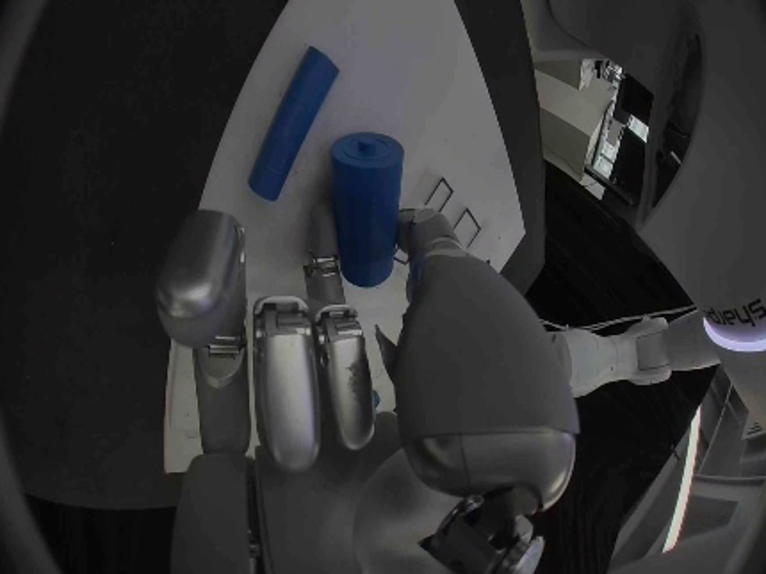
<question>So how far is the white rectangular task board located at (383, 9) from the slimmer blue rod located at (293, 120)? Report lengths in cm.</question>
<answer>roughly 6.0 centimetres</answer>
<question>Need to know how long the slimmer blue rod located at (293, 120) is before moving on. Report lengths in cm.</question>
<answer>roughly 5.0 centimetres</answer>
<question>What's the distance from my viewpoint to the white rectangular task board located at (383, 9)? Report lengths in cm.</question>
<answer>roughly 8.2 centimetres</answer>
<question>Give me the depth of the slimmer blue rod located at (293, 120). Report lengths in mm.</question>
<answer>roughly 77 millimetres</answer>
